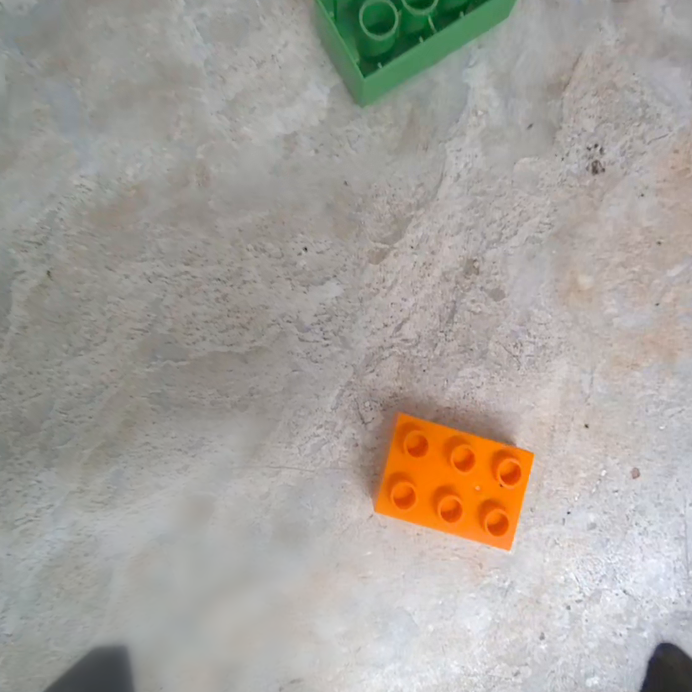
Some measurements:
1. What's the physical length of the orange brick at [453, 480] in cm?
4.7 centimetres
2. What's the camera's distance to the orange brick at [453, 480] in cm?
18.4 centimetres
